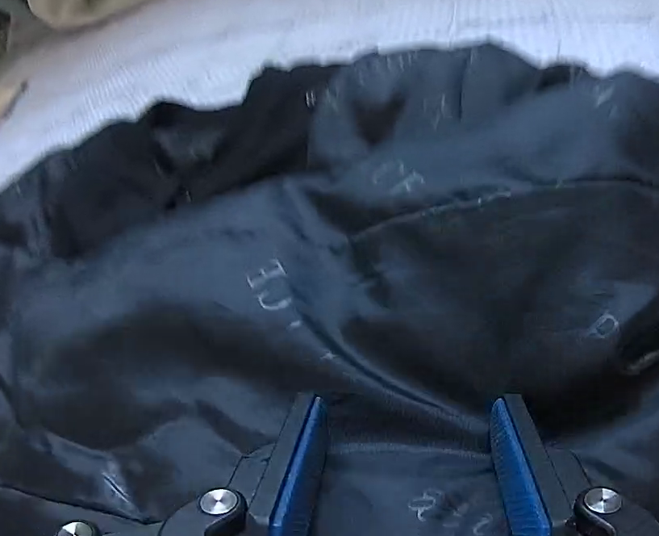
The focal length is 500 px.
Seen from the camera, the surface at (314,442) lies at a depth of 4.2 inches.
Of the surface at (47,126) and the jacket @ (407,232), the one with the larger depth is the surface at (47,126).
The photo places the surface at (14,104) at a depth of 24.2 inches.
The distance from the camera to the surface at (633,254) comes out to 4.5 inches.
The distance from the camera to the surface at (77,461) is 5.7 inches.
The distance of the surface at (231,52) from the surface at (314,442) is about 15.6 inches.
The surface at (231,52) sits 16.3 inches from the camera.
